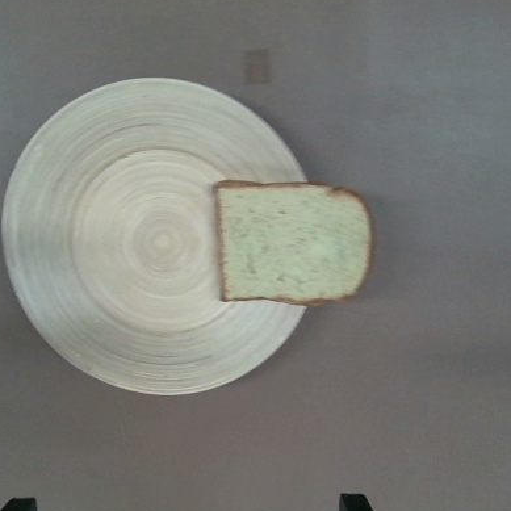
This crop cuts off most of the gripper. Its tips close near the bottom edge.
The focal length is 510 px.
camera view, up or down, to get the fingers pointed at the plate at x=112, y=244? up
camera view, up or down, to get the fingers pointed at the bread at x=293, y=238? up
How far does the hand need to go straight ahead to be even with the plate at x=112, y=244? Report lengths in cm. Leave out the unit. 36.3
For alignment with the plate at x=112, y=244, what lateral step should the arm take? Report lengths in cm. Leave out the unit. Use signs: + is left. +10.3
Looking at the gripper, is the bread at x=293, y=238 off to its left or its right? right
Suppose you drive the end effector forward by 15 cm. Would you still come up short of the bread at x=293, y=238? yep
